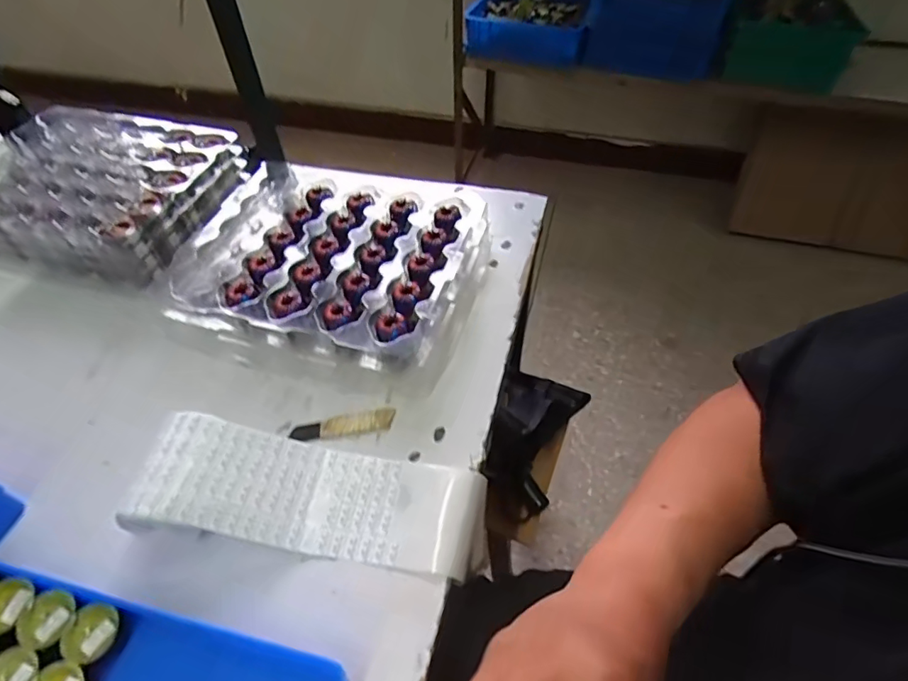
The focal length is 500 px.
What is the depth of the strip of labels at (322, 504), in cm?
40.5
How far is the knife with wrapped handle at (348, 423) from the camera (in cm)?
46.3
